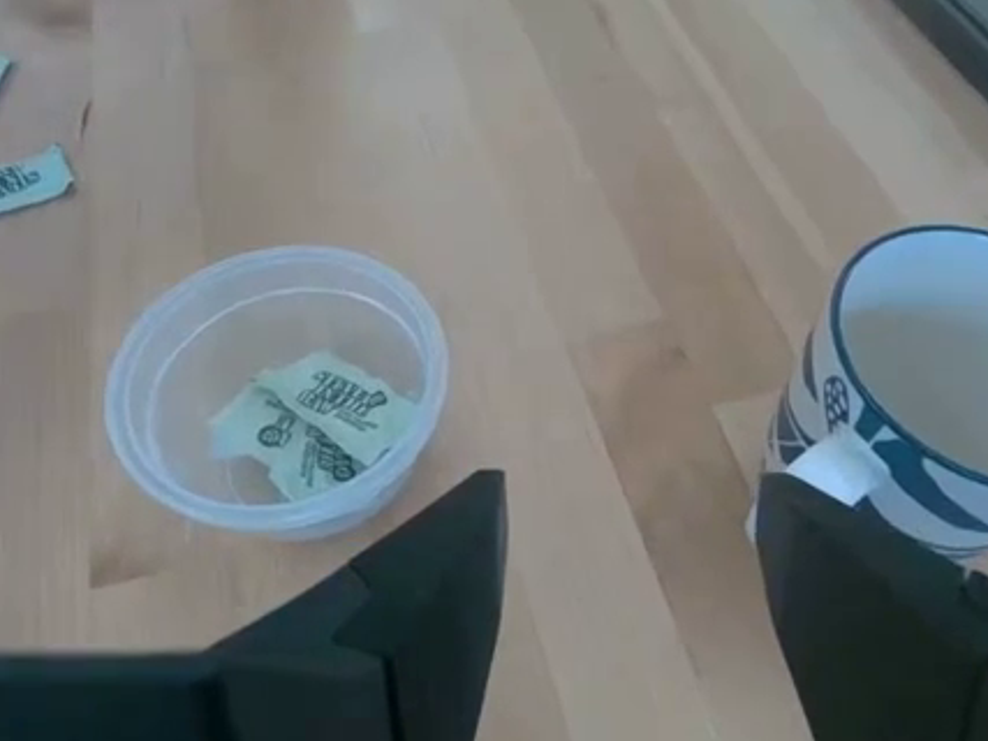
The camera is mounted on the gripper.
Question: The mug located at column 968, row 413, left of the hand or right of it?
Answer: right

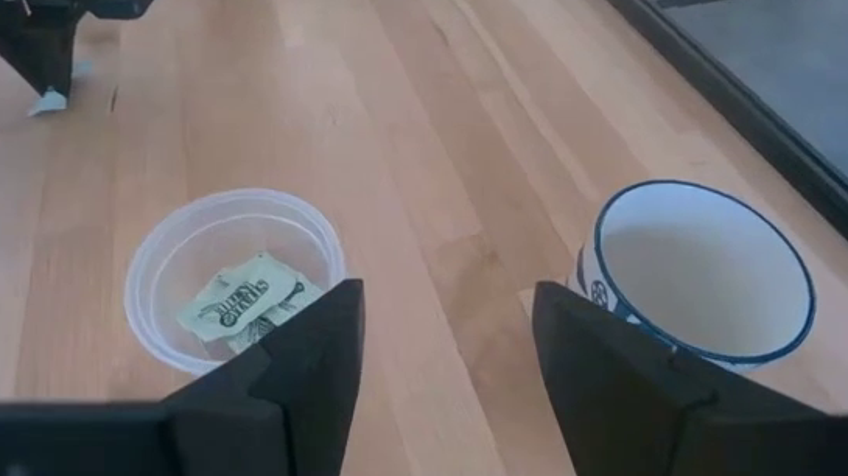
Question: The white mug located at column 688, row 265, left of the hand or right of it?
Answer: right

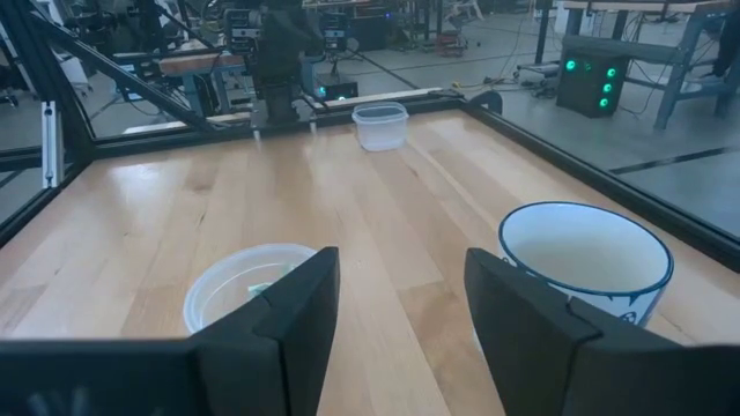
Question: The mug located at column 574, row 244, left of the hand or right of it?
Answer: right

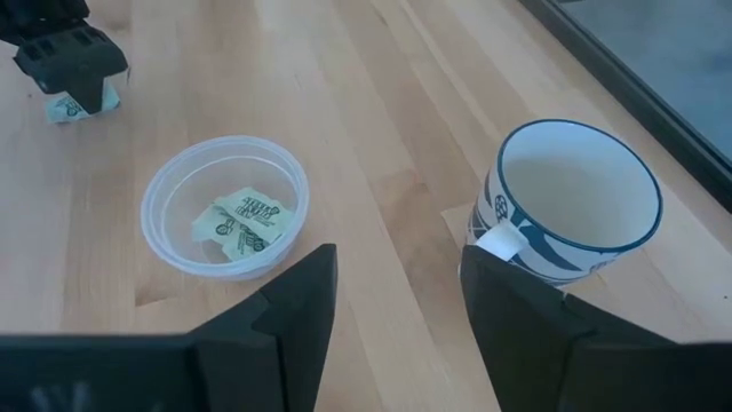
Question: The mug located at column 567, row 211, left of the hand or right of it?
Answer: right

